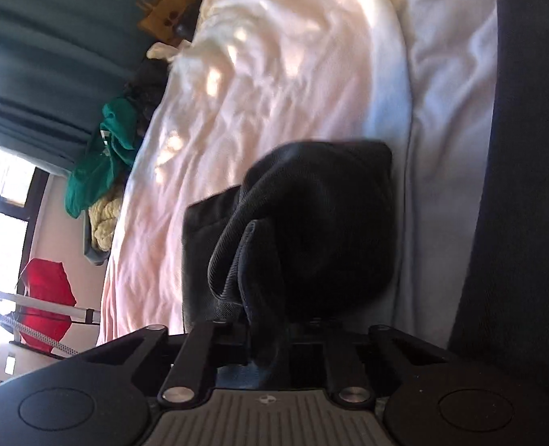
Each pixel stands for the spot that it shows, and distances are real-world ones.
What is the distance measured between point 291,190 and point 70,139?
1.47 metres

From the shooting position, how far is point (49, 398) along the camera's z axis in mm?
45

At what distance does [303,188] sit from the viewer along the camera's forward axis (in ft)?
0.34

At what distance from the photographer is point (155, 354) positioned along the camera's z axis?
0.08m

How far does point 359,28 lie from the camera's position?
0.15 meters

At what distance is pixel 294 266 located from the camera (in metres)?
0.10

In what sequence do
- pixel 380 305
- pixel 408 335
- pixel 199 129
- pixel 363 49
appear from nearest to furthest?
pixel 408 335 < pixel 380 305 < pixel 363 49 < pixel 199 129

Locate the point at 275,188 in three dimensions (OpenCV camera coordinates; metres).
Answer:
(0.000, -0.012, 0.106)

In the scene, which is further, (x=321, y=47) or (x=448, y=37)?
(x=321, y=47)

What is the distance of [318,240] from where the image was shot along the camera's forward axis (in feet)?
0.33

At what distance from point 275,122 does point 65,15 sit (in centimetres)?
166.4

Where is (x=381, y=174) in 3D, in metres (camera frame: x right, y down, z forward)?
(0.041, -0.019, 0.109)

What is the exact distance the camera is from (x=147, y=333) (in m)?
0.09

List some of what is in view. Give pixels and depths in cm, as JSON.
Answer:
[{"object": "dark garment", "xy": [305, 229], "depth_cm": 10.4}, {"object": "bed", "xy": [265, 87], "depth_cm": 20.5}]

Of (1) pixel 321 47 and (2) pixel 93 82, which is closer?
(1) pixel 321 47

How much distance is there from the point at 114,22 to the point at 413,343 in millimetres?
1744

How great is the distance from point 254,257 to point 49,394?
7.5 cm

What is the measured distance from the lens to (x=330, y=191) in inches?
3.93
